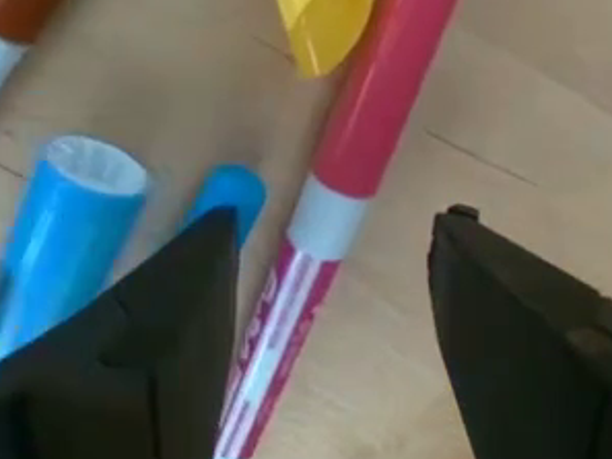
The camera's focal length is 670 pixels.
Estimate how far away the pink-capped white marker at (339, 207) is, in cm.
11.8
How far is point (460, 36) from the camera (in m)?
0.12
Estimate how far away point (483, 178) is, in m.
0.12
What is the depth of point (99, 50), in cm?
11.3
